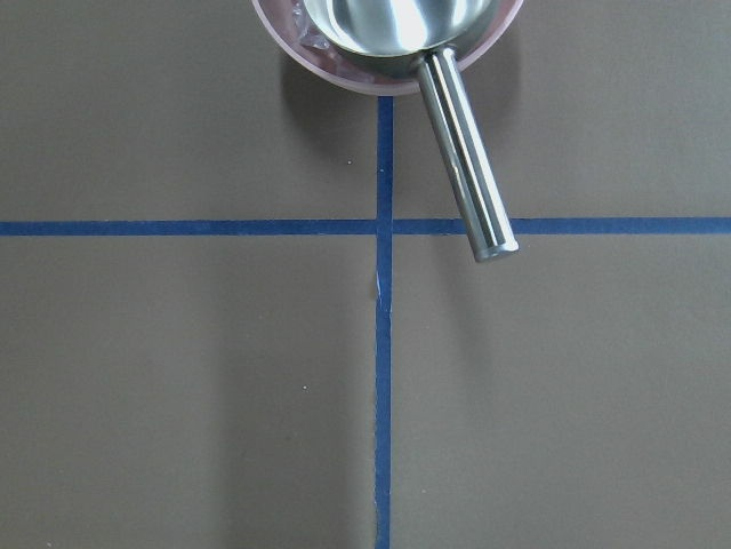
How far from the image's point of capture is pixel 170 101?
35.1 centimetres

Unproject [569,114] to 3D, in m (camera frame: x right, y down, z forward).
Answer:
(0.125, -0.097, 0.326)

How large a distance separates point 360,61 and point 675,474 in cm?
30.4

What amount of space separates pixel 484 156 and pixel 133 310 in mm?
256

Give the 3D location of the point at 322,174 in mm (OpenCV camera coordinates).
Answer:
(-29, -64, 341)

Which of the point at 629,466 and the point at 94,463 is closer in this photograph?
the point at 629,466

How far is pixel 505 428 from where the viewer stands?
33.3cm

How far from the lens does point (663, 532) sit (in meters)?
0.325

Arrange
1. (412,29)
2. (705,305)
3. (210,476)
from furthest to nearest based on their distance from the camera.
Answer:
(210,476)
(705,305)
(412,29)

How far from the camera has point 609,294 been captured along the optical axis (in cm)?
32.5

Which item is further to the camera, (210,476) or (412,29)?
(210,476)

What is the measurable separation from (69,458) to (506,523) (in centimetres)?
29.6

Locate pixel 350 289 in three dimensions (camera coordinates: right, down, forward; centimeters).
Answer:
(-1.1, 1.1, 34.1)

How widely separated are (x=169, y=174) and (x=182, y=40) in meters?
0.089

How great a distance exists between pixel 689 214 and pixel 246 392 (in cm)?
30.0

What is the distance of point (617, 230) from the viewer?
324 mm

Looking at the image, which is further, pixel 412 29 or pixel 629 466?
pixel 629 466

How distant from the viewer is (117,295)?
35.7cm

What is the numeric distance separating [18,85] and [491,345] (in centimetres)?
36.4

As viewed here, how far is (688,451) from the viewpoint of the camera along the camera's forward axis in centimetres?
32.2

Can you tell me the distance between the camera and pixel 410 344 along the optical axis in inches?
13.30

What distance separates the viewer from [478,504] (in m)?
0.335

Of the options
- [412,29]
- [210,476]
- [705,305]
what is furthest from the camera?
[210,476]
